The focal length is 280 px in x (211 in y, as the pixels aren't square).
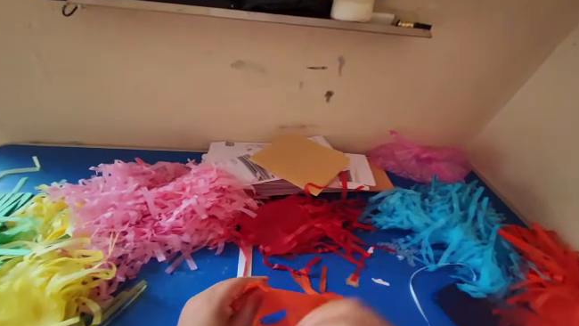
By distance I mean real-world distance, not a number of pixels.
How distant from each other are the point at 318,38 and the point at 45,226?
650 mm

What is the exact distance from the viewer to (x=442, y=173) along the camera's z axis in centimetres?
63.9

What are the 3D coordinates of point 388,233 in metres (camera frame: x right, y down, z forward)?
(0.192, 0.184, 0.540)

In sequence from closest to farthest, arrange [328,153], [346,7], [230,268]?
[346,7], [230,268], [328,153]

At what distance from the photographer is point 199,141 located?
0.735 meters

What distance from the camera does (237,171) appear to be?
573mm

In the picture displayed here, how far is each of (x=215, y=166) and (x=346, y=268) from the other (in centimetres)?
33.6

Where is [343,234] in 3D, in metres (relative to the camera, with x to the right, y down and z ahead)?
(0.098, 0.175, 0.505)

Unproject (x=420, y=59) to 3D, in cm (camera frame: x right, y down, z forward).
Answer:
(26.2, -27.4, 57.1)

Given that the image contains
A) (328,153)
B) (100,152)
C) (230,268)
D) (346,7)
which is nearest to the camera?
(346,7)

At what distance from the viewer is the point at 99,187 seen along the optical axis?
0.494 meters

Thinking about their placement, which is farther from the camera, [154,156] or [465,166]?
[154,156]

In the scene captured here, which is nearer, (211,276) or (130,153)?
(211,276)

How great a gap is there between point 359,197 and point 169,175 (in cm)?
40.4

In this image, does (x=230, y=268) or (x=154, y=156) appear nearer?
(x=230, y=268)

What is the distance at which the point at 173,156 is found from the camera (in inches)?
30.94

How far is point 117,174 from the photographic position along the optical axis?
1.695 feet

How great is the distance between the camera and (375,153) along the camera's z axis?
0.766m

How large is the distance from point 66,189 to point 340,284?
0.533m

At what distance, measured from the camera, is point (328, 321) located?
0.667 ft

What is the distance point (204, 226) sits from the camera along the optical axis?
492 mm

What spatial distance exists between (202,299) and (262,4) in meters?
0.500

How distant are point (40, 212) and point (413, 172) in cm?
76.7
